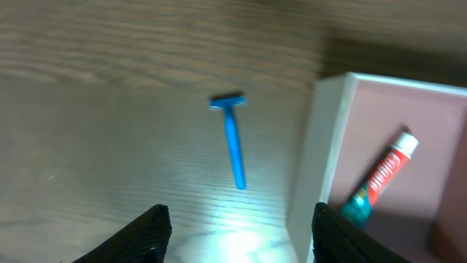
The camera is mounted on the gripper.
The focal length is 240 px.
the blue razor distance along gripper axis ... 20 cm
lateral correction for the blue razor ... left
